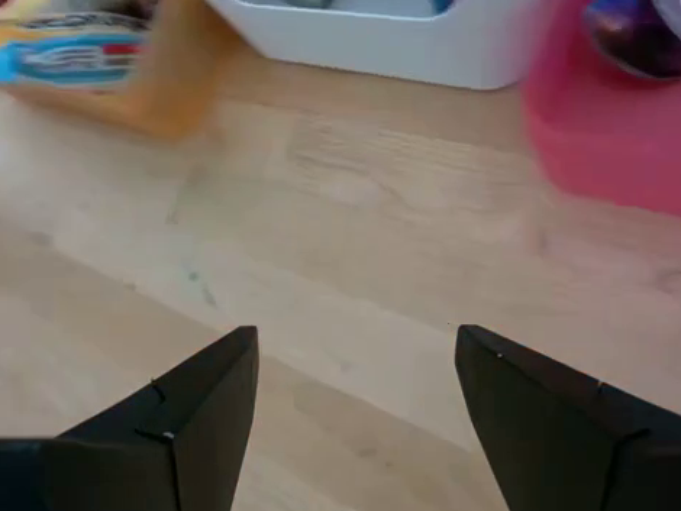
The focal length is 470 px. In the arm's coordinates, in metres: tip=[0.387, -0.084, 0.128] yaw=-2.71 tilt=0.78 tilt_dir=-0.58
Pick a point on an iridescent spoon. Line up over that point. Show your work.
Iridescent spoon: at (635, 38)
Going straight down, the gripper lands at: (458, 371)
Offset right in the image ≈ 0.089 m
Offset up in the image ≈ 0.138 m
Image right, in the arm's axes = (cos(yaw), sin(yaw)) = (cos(-2.71), sin(-2.71)) = (-0.908, -0.418)
Image up, in the arm's axes = (-sin(yaw), cos(yaw)) = (0.418, -0.908)
Move = offset right * image right + offset up * image up = 0.089 * (-0.908, -0.418) + 0.138 * (0.418, -0.908) = (-0.023, -0.163) m
Goal = tip + move = (0.387, -0.084) + (-0.023, -0.163) = (0.364, -0.247) m
Length of the move = sqrt((-0.023)^2 + (-0.163)^2) = 0.165 m
Lined up already (within 0.02 m)? 0.165 >= 0.02, so no
